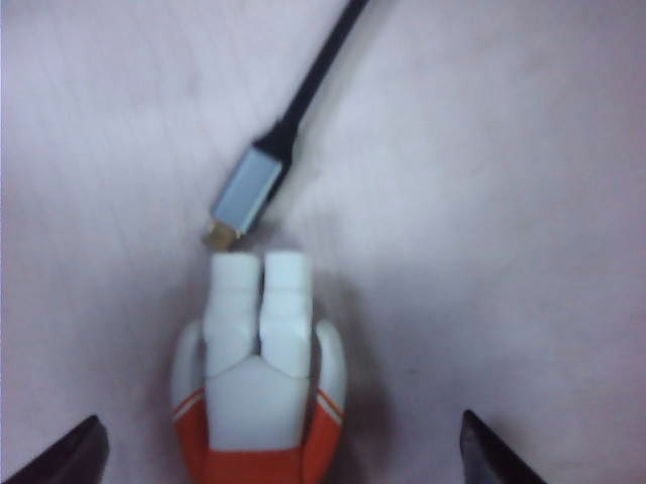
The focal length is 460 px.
[request] I'd like the distance from the camera to the doll seen at (257, 387).
[reply] 9.8 centimeters
[request] In this image, which is closer: the spot at pixel (241, 378) or the spot at pixel (294, 222)?
[reply] the spot at pixel (241, 378)
[request] please estimate depth for the spot at pixel (147, 336)
[reply] 11.8 centimeters
[request] The spot at pixel (283, 277) or the spot at pixel (112, 29): which one is farther away from the camera?
[reply] the spot at pixel (112, 29)
[request] Based on this photo, what's the distance between the doll seen at (257, 387) and the spot at pixel (619, 274)?
[reply] 9.5 centimeters
[request] Checking: how far is the spot at pixel (619, 274) from my camera right now?
[reply] 11.8 centimeters
[request] Can you tell how far the spot at pixel (330, 262) is from the camera?
[reply] 12.0 centimeters
